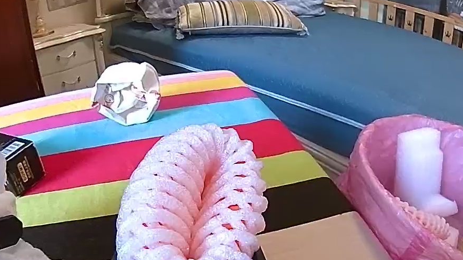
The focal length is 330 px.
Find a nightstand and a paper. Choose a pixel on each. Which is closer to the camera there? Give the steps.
Nightstand: at (70, 54), depth ≈ 153.2 cm
Paper: at (126, 94), depth ≈ 35.0 cm
Comparison: 35.0 < 153.2
Closer: paper
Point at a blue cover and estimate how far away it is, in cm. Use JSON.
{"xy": [328, 82], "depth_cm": 79.5}
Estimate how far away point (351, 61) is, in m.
0.951
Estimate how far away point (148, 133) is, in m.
0.341
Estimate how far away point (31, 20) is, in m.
1.536
